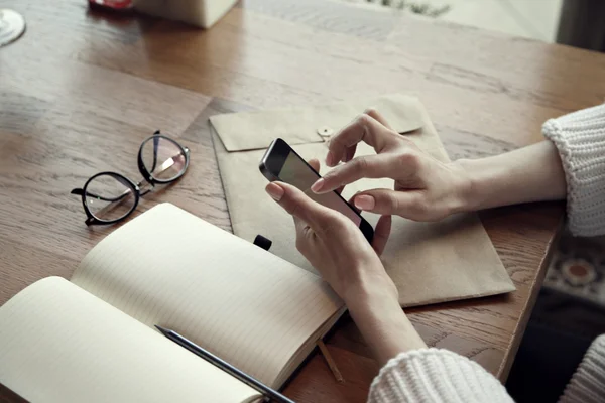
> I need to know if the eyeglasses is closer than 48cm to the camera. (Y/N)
N
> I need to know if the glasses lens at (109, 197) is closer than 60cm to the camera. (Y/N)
N
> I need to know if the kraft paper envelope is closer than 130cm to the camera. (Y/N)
Y
